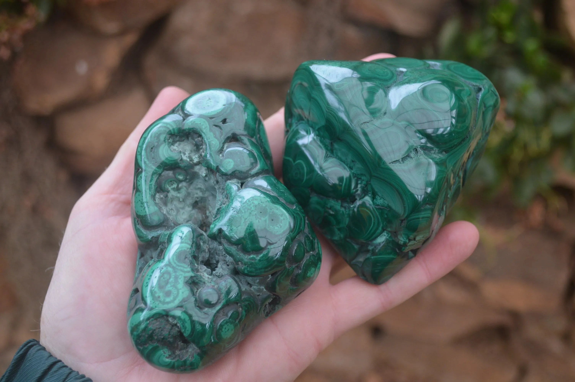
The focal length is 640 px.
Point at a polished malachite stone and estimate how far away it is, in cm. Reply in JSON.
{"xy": [210, 234], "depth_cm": 27.5}
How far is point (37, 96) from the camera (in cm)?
39.8
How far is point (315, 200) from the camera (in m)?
0.303
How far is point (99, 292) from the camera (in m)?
0.290
